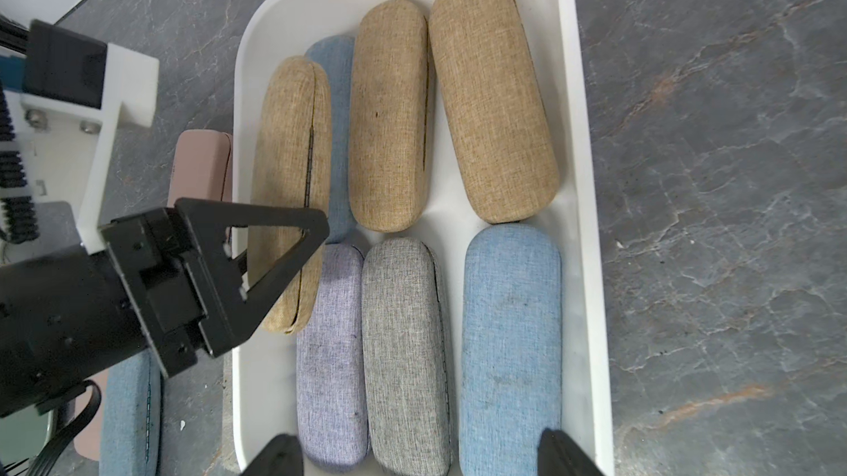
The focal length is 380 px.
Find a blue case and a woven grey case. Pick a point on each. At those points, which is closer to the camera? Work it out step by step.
Blue case: pixel (511, 353), depth ~ 22.5 cm
Woven grey case: pixel (402, 282), depth ~ 25.5 cm
Comparison: 22.5 < 25.5
Closer: blue case
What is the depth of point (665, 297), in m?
0.225
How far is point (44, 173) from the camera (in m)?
0.165
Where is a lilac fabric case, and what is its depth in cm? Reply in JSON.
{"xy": [330, 387], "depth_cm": 27.4}
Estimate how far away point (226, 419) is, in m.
0.380
